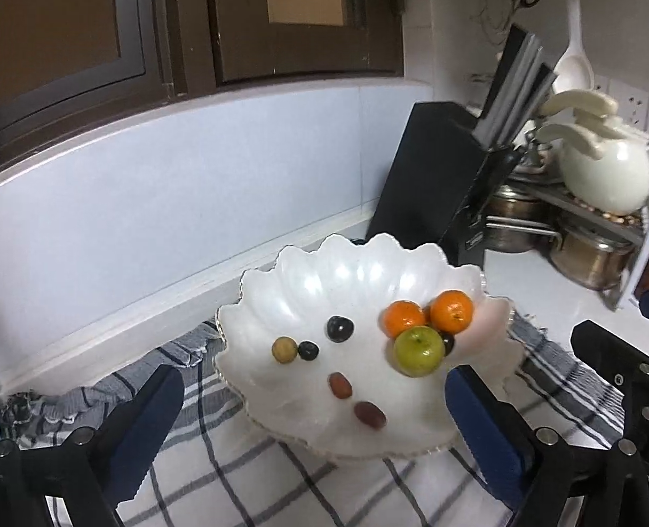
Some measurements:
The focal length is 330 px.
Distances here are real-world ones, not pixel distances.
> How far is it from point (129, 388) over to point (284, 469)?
~7.5 inches.
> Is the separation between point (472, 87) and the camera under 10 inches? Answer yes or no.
No.
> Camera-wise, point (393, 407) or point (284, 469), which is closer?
Point (284, 469).
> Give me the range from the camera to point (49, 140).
~10.5 inches.
